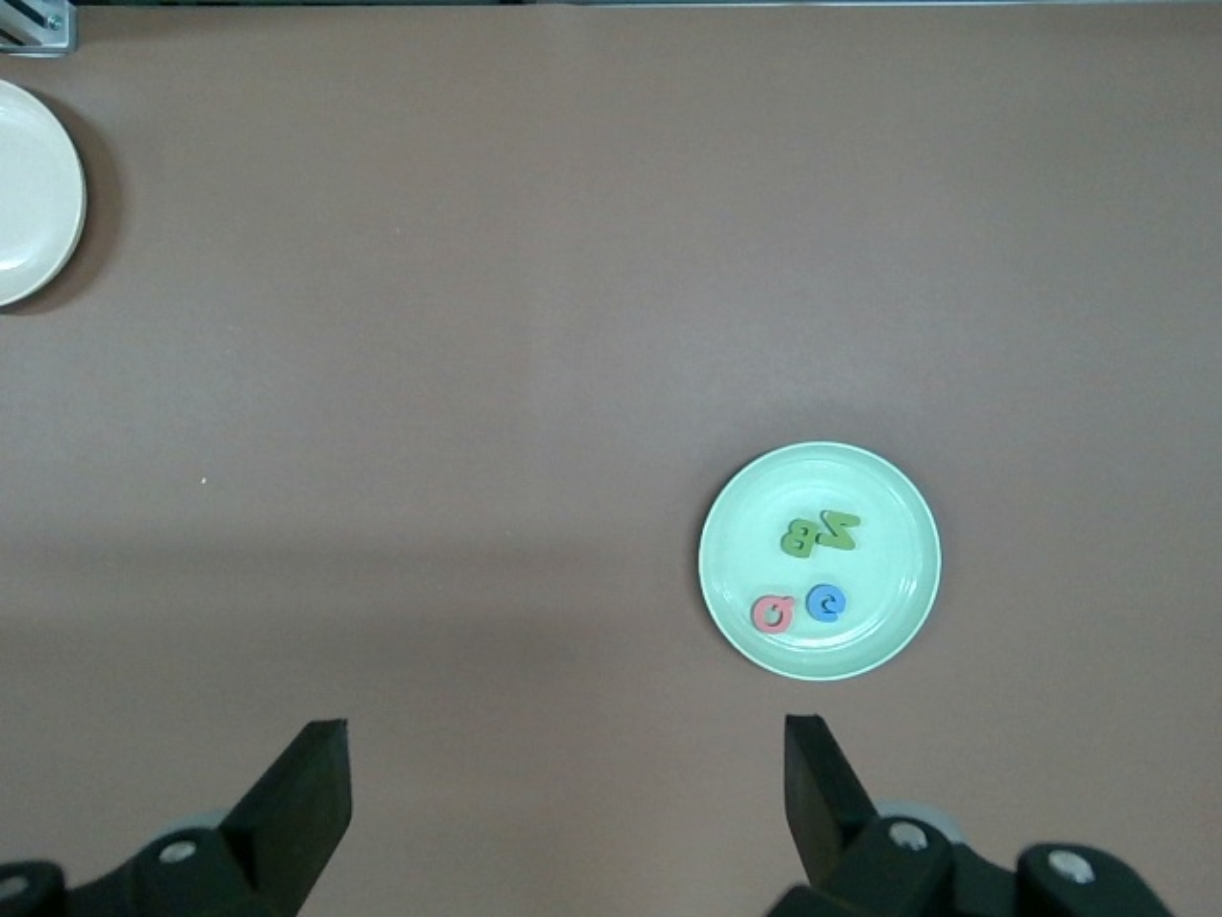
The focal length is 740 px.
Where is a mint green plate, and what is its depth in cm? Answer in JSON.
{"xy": [821, 553], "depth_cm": 63.0}
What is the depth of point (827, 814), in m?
0.116
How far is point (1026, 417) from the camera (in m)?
0.621
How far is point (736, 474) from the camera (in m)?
0.634
